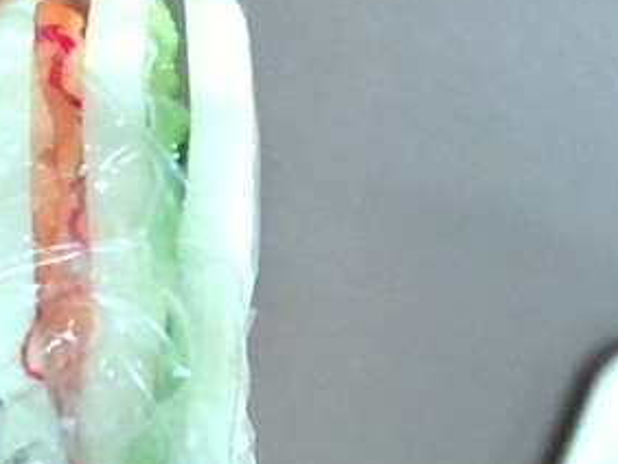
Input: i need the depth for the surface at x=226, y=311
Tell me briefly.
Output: The surface at x=226, y=311 appears at a camera distance of 13.6cm.
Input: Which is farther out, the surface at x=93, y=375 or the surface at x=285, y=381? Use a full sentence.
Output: Ranking the surface at x=93, y=375 and the surface at x=285, y=381 by depth, the farther comes out as the surface at x=285, y=381.
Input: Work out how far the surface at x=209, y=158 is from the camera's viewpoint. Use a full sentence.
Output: Seen from the camera, the surface at x=209, y=158 lies at a depth of 15.1cm.
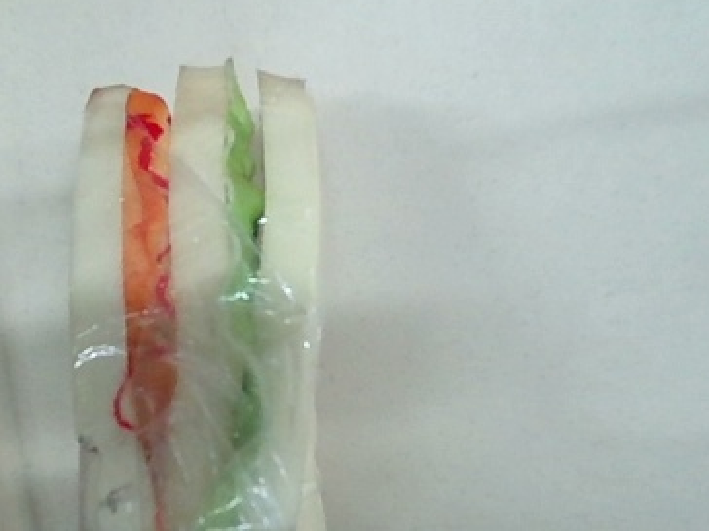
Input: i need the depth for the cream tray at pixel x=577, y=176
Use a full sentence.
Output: The cream tray at pixel x=577, y=176 appears at a camera distance of 21.5cm.
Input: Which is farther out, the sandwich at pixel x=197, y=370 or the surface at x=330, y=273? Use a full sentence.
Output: Ranking the sandwich at pixel x=197, y=370 and the surface at x=330, y=273 by depth, the farther comes out as the surface at x=330, y=273.
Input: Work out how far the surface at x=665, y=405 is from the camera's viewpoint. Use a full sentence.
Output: Seen from the camera, the surface at x=665, y=405 lies at a depth of 22.3cm.
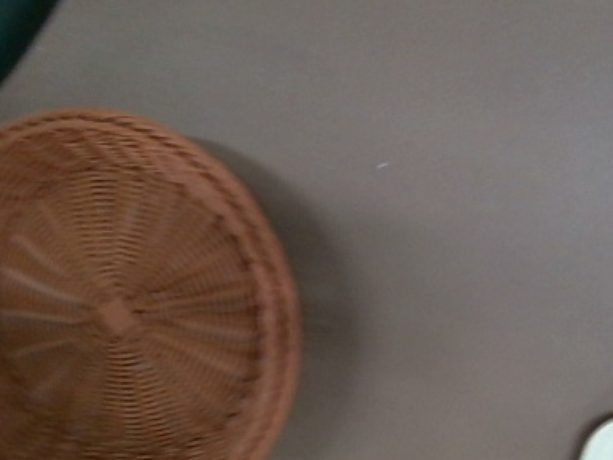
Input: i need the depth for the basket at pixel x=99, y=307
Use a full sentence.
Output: The basket at pixel x=99, y=307 appears at a camera distance of 48.2cm.
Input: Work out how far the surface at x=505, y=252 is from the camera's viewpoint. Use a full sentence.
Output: Seen from the camera, the surface at x=505, y=252 lies at a depth of 41.6cm.
